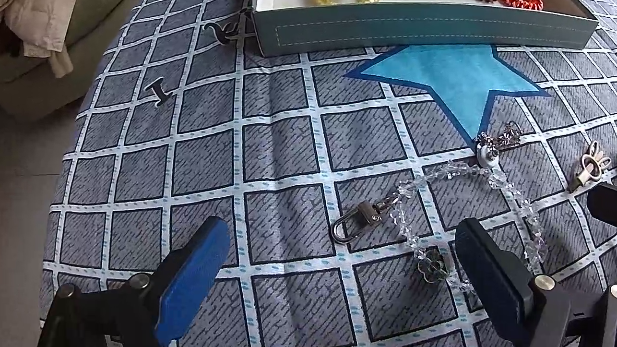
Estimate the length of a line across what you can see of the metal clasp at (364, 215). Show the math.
Real size ≈ 3.6 cm
Endpoints: (330, 237), (398, 195)
Apparent size = √((398 - 330)² + (237 - 195)²) = 80 px
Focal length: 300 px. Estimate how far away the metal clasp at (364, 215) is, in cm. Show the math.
Distance = focal length · real size / apparent size = 300 · 3.6 / 80 = 13.5 cm
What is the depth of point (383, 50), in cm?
19.1
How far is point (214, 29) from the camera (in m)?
0.21
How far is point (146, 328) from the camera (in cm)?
4.8
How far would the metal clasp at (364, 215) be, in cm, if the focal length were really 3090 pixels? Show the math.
Distance = focal length · real size / apparent size = 3090 · 3.6 / 80 = 139.1 cm
